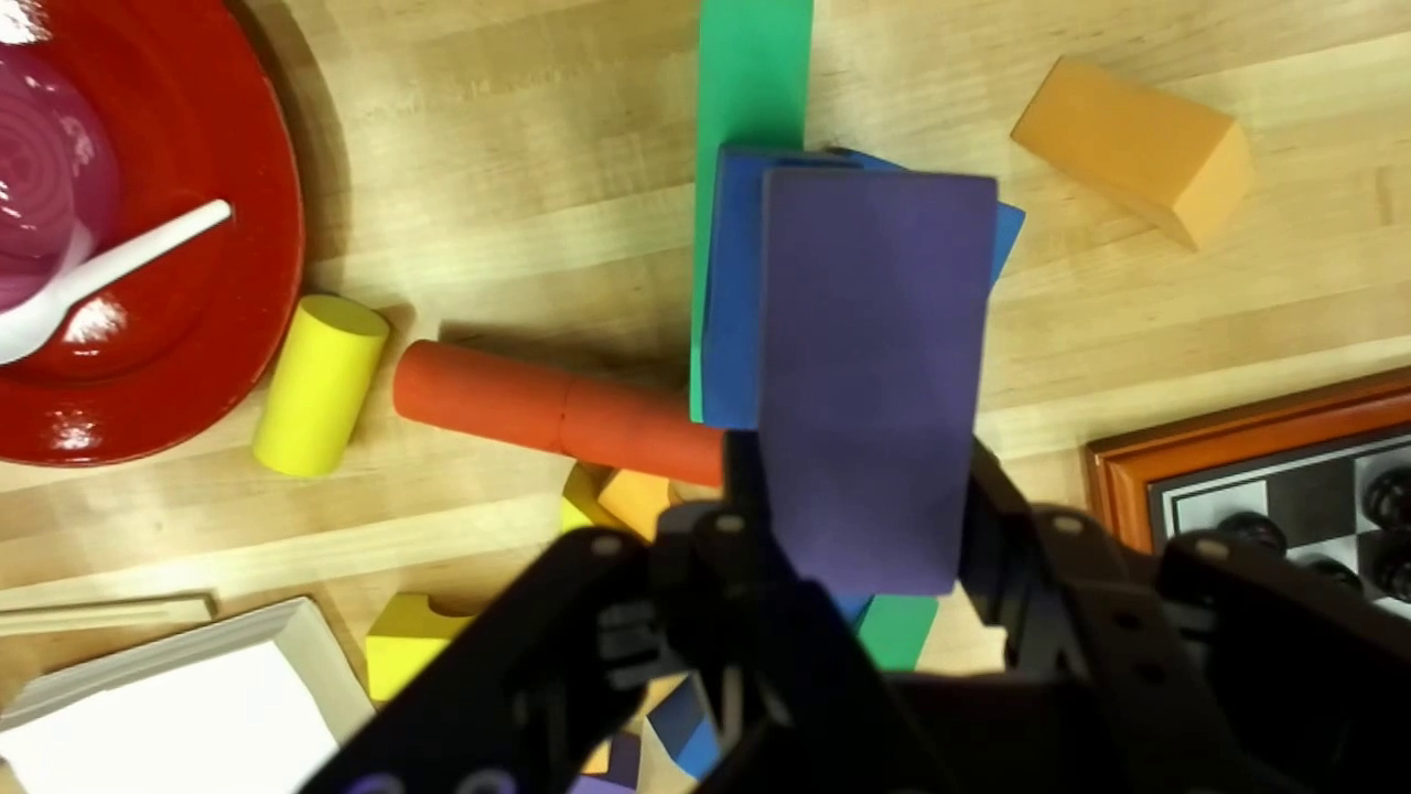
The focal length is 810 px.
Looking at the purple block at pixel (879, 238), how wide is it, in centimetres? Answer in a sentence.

The true width of the purple block at pixel (879, 238) is 3.6 centimetres.

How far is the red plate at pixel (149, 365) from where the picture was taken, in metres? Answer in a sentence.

The red plate at pixel (149, 365) has a depth from the camera of 0.370 metres.

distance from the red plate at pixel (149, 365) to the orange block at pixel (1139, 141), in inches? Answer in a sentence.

From the red plate at pixel (149, 365) to the orange block at pixel (1139, 141) it is 17.1 inches.

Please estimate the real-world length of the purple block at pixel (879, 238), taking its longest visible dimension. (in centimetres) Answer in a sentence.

At its longest, the purple block at pixel (879, 238) measures roughly 7.4 centimetres.

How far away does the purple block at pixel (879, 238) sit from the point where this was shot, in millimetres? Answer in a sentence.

The purple block at pixel (879, 238) appears at a camera distance of 132 millimetres.

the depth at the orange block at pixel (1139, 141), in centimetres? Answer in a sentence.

In camera coordinates, the orange block at pixel (1139, 141) has a depth of 31.2 centimetres.

